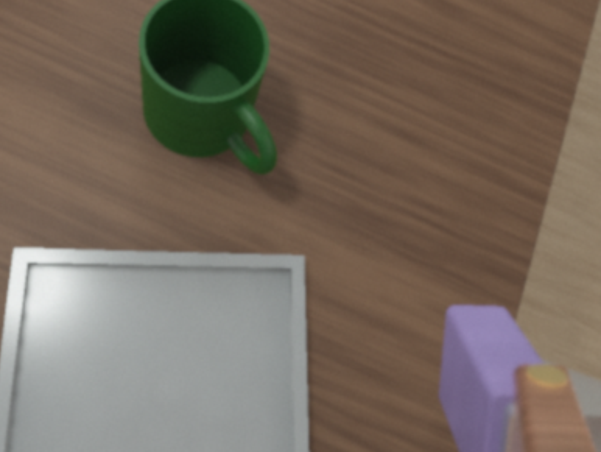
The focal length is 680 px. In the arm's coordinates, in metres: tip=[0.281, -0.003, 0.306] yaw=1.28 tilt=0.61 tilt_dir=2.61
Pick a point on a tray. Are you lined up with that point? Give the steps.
Tray: pixel (153, 368)
Spot straight below the gripper: (174, 395)
Offset right in the picture ≈ -0.013 m
Offset up in the picture ≈ 0.014 m
Picture right, in the arm's axes = (cos(yaw), sin(yaw)) = (cos(1.28), sin(1.28)) = (0.287, 0.958)
Picture up, in the arm's axes = (-sin(yaw), cos(yaw)) = (-0.958, 0.287)
Move = offset right × picture right + offset up × picture up = -0.013 × (0.287, 0.958) + 0.014 × (-0.958, 0.287) = (-0.017, -0.008) m
New position = tip + move = (0.281, -0.003) + (-0.017, -0.008) = (0.264, -0.011) m
Distance to move = √((-0.017)² + (-0.008)²) = 0.019 m
Lined up (within 0.02 m)? 0.019 < 0.02, so yes
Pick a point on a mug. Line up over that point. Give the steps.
Mug: pixel (206, 63)
Spot straight below the gripper: (174, 395)
Offset right in the picture ≈ 0.003 m
Offset up in the picture ≈ 0.214 m
Picture right, in the arm's axes = (cos(yaw), sin(yaw)) = (cos(1.28), sin(1.28)) = (0.287, 0.958)
Picture up, in the arm's axes = (-sin(yaw), cos(yaw)) = (-0.958, 0.287)
Move = offset right × picture right + offset up × picture up = 0.003 × (0.287, 0.958) + 0.214 × (-0.958, 0.287) = (-0.204, 0.064) m
New position = tip + move = (0.281, -0.003) + (-0.204, 0.064) = (0.077, 0.061) m
Distance to move = √((-0.204)² + 0.064²) = 0.214 m
Lined up before the move (within 0.02 m)? 0.214 ≥ 0.02, so no
